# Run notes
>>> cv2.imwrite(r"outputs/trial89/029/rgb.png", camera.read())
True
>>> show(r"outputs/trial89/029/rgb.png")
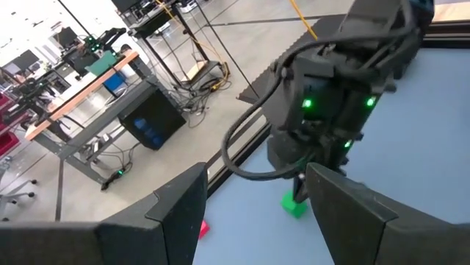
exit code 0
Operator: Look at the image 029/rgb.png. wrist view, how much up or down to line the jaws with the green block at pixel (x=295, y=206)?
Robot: down 19.2 cm
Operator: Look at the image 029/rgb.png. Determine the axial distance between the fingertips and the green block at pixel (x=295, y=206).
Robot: 23.5 cm
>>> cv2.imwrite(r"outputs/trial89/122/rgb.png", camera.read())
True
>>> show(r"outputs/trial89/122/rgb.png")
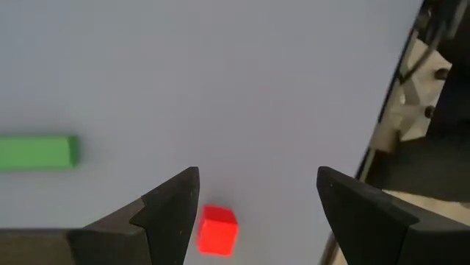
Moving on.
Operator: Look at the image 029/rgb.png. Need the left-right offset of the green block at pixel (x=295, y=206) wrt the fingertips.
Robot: right 8.7 cm
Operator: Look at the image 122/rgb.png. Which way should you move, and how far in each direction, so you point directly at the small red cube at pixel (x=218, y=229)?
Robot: left 2.6 cm, then down 8.6 cm
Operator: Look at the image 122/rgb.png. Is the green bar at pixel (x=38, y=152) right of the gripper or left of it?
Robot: left
